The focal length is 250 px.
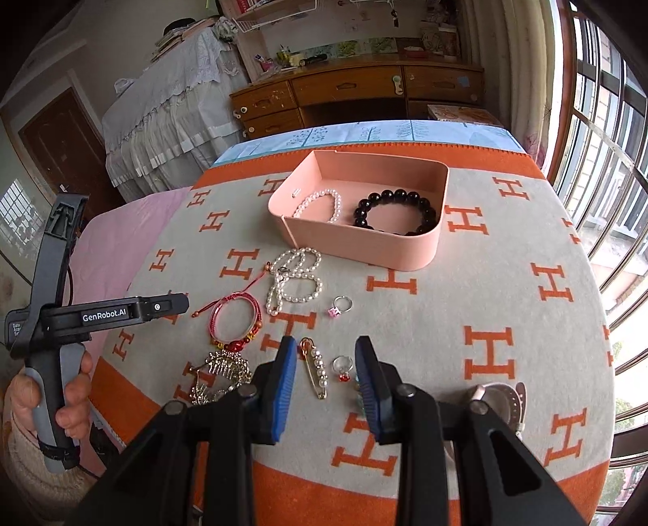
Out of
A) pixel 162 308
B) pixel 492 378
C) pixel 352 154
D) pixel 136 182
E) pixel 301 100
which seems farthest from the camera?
pixel 136 182

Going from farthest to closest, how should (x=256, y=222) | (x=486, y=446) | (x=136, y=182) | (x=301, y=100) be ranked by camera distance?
1. (x=136, y=182)
2. (x=301, y=100)
3. (x=256, y=222)
4. (x=486, y=446)

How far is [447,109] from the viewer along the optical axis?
2.107 feet

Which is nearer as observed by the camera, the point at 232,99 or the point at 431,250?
the point at 431,250

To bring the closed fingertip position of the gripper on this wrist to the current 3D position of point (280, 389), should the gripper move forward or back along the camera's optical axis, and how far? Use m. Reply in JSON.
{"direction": "back", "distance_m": 0.047}

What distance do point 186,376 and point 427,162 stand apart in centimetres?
34.6

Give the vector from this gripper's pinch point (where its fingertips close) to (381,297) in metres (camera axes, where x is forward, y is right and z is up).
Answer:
(0.082, 0.048, 0.020)

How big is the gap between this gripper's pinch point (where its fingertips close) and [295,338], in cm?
8.6

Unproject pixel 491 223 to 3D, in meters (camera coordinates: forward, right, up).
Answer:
(0.224, 0.185, 0.061)

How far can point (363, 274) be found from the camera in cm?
23.0

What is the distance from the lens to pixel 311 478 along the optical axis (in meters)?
0.139

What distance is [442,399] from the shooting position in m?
0.151

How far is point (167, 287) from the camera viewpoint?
0.967 feet

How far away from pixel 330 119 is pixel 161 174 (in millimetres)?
1152

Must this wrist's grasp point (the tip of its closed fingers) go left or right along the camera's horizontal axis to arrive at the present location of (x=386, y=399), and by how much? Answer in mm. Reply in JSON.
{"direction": "right", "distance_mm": 19}

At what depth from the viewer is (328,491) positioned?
131 mm

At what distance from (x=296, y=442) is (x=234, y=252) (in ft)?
0.746

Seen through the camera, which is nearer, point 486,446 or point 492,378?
point 486,446

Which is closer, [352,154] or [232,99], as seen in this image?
[352,154]

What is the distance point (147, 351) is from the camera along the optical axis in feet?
0.790

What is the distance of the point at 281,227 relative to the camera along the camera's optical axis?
9.80 inches

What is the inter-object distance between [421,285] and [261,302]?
0.506ft

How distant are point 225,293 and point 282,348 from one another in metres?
0.177

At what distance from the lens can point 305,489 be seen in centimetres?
13.4

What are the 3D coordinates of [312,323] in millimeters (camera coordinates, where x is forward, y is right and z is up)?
(214, -11, -40)

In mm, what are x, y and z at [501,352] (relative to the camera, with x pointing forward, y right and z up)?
(155, 142, -59)

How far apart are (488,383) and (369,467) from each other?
0.107 m
